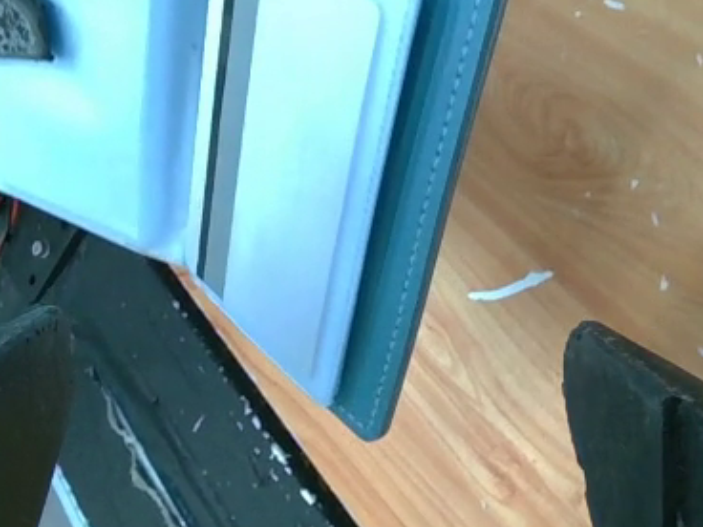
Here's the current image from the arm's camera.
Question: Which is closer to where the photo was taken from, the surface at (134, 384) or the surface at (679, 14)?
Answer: The surface at (679, 14).

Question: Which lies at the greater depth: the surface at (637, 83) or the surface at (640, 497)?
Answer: The surface at (637, 83).

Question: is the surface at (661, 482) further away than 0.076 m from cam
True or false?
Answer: True.

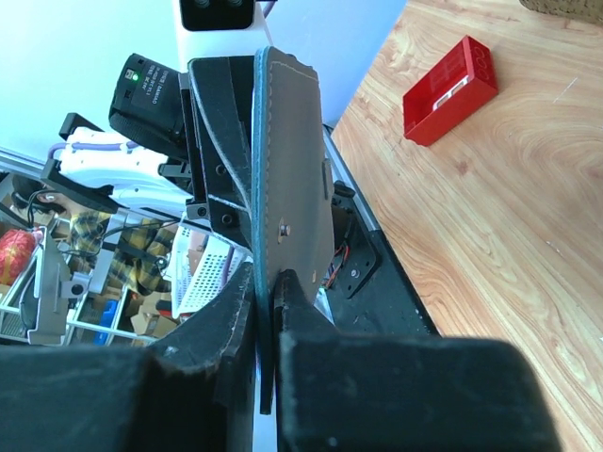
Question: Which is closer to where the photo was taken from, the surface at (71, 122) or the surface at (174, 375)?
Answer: The surface at (174, 375).

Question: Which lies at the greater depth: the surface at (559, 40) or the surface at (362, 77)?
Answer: The surface at (362, 77).

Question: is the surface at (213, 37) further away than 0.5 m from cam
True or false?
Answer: False.

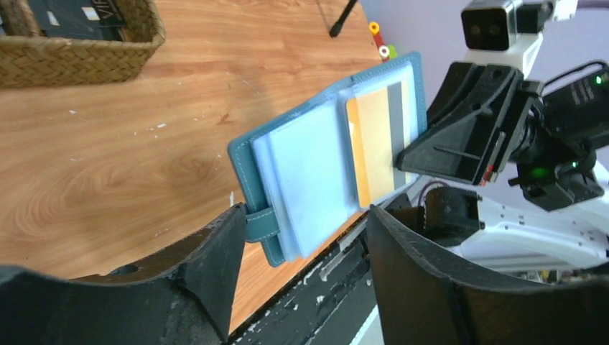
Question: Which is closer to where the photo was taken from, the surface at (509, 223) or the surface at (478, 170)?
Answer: The surface at (478, 170).

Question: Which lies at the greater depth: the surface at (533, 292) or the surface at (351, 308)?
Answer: The surface at (351, 308).

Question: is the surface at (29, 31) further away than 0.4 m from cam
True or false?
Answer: False.

